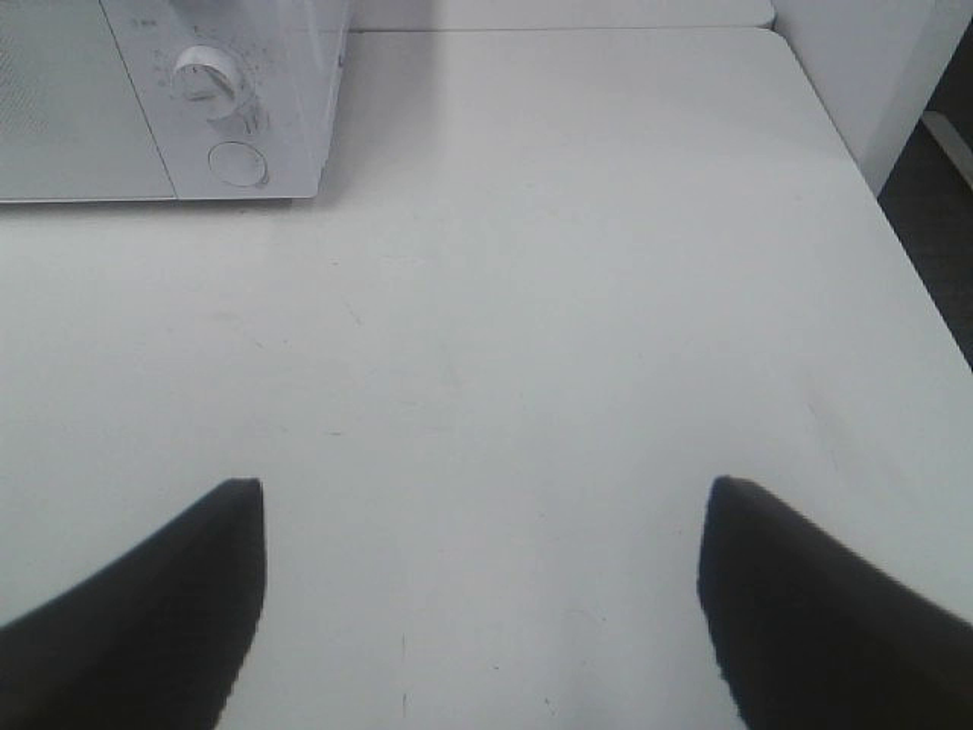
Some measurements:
the small round button at pixel (237, 163) width ... 1.4 inches
